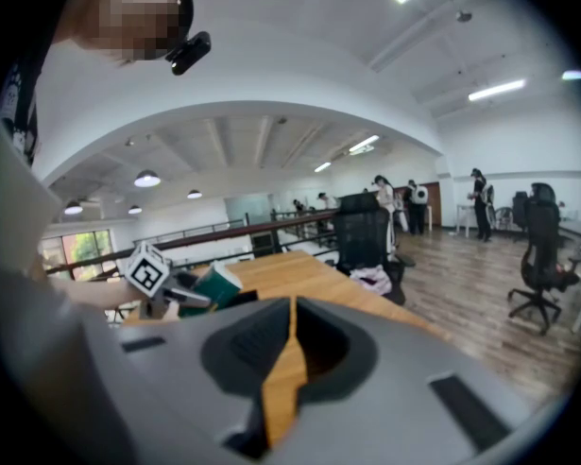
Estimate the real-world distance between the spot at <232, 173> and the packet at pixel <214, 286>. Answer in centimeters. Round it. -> 631 cm
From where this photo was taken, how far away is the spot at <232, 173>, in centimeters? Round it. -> 556 cm
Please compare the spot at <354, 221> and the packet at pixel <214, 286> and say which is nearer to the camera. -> The packet at pixel <214, 286>
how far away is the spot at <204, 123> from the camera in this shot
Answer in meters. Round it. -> 2.75 m
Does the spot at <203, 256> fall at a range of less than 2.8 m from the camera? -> No
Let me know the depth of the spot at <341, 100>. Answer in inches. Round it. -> 49 in
